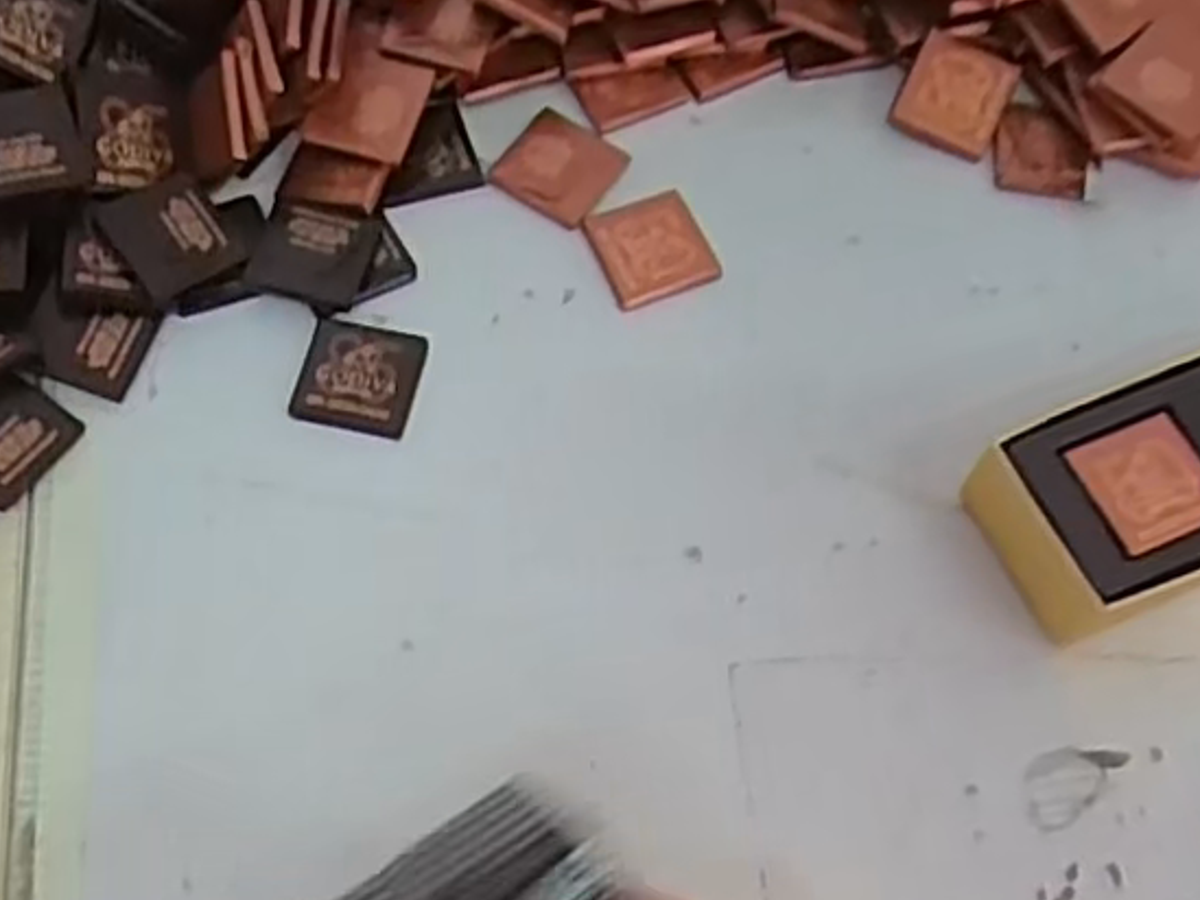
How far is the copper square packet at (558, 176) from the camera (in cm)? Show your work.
Opposite edges: (512, 142), (601, 200)
Physical size ≈ 3.4 cm
Apparent size = √((601 - 512)² + (200 - 142)²) = 106 px
Focal length ≈ 1320 px
Distance = focal length × physical size / apparent size = 1320 × 3.4 / 106 = 42.3 cm
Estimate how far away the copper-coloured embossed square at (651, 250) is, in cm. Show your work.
Opposite edges: (599, 266), (701, 229)
Physical size ≈ 3.4 cm
Apparent size = √((701 - 599)² + (266 - 229)²) = 109 px
Distance = focal length × physical size / apparent size = 1320 × 3.4 / 109 = 41.2 cm
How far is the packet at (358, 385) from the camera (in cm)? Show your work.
Opposite edges: (302, 365), (417, 390)
Physical size ≈ 3.5 cm
Apparent size = √((417 - 302)² + (390 - 365)²) = 118 px
Distance = focal length × physical size / apparent size = 1320 × 3.5 / 118 = 39.2 cm
